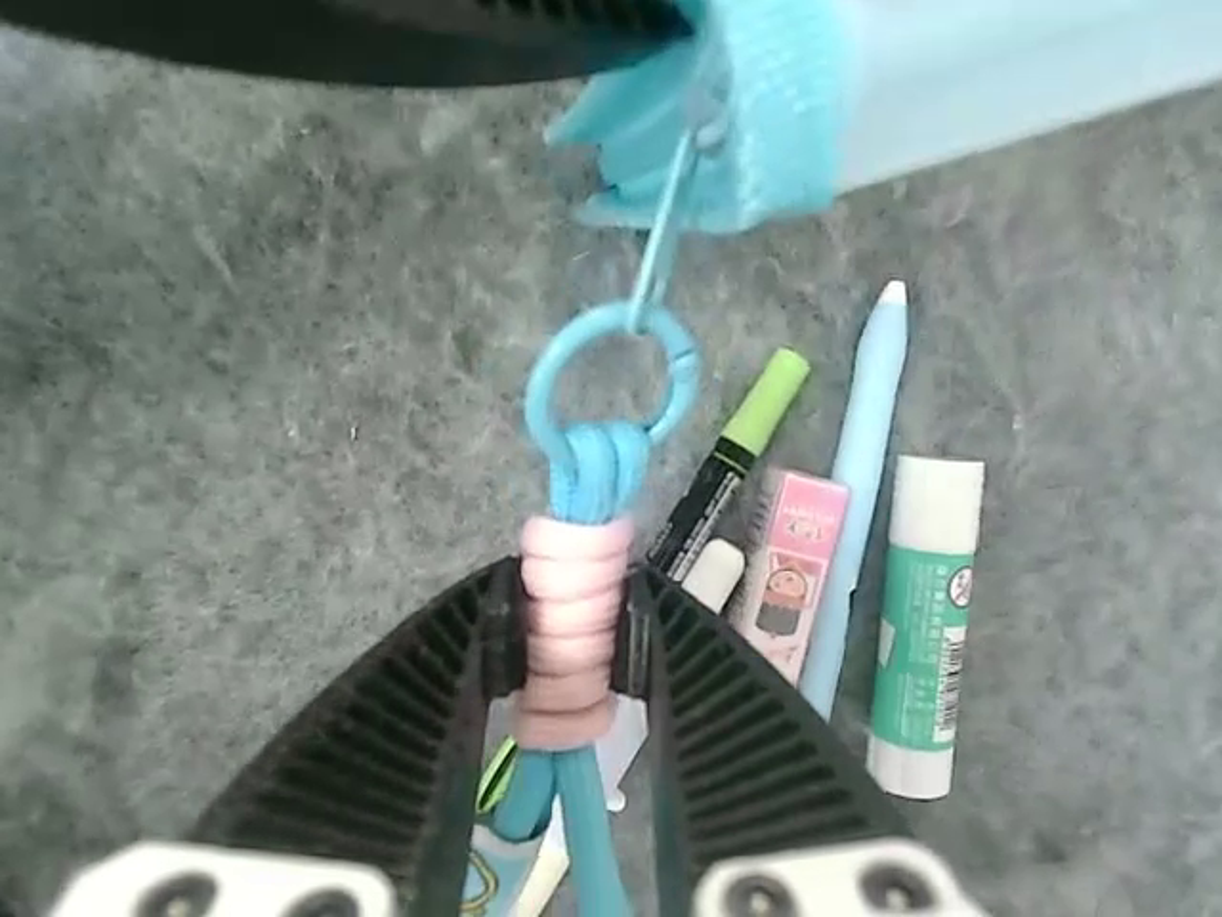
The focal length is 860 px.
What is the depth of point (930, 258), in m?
0.210
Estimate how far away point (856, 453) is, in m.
0.204
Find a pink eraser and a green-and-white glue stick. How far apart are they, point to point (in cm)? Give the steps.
Pink eraser: pixel (799, 514), depth ≈ 19.4 cm
Green-and-white glue stick: pixel (936, 505), depth ≈ 20.1 cm
Difference across the image ≈ 3.3 cm
Depth difference = 20.1 − 19.4 = 0.7 cm
Distance = √(difference across the image² + depth difference²) = √(3.3² + 0.7²) = 3.4 cm
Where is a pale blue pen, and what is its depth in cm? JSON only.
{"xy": [884, 339], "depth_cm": 20.5}
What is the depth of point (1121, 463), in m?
0.224
